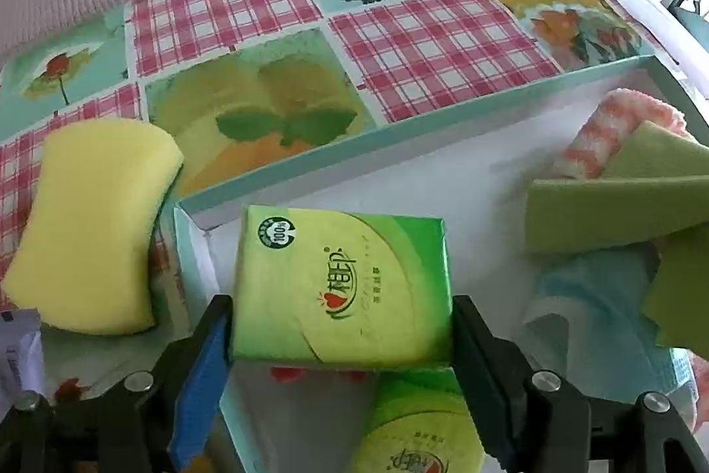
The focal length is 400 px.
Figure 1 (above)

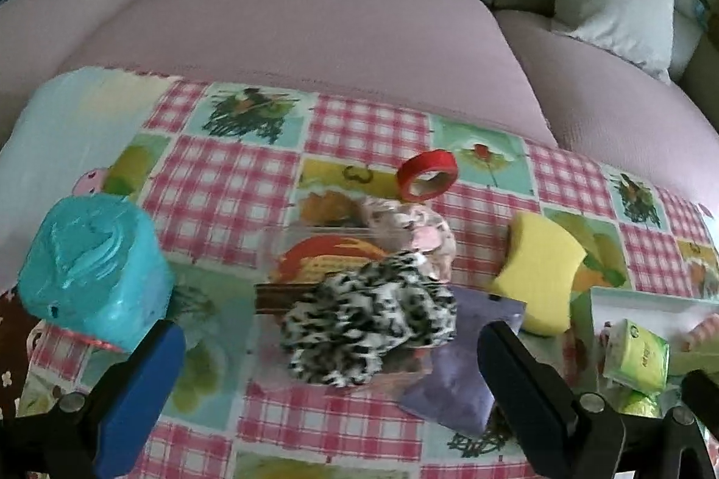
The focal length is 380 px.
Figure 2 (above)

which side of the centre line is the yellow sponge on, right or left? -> right
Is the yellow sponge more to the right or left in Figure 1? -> left
